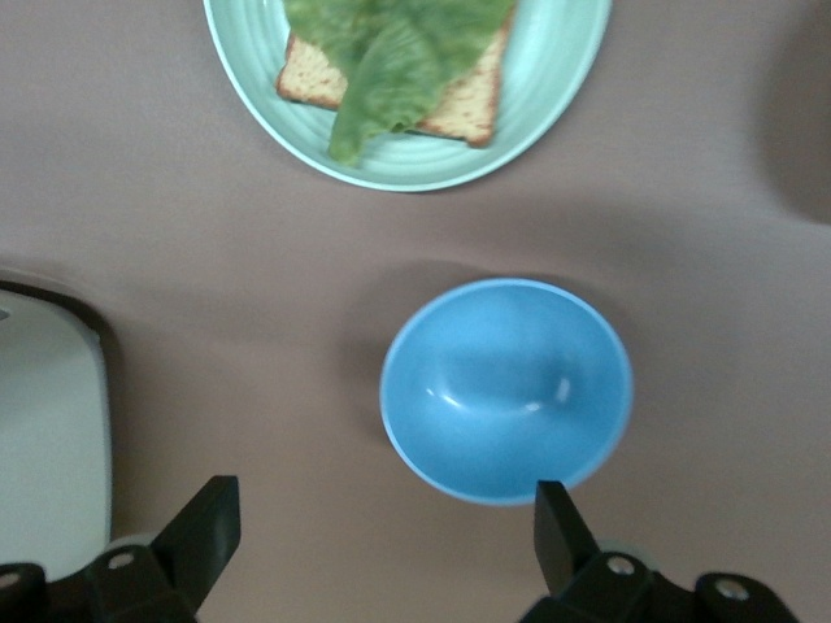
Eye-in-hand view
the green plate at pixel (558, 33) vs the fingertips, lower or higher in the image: higher
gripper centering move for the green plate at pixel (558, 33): right: 3 in, then up: 8 in
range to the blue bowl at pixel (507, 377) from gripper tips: 7 in
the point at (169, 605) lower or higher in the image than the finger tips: lower
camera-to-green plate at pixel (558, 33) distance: 10 in
